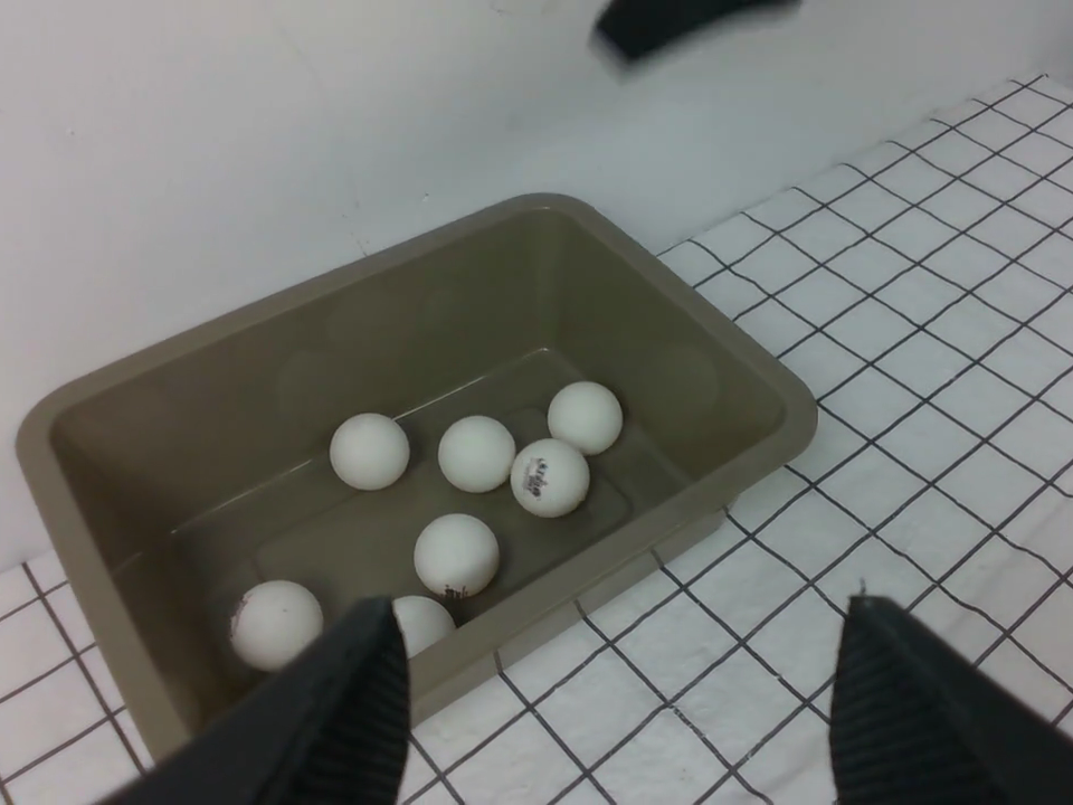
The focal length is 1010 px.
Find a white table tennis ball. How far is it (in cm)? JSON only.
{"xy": [477, 443], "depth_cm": 50.7}
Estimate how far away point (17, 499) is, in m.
0.48
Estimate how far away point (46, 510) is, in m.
0.42
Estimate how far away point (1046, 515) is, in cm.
52.2
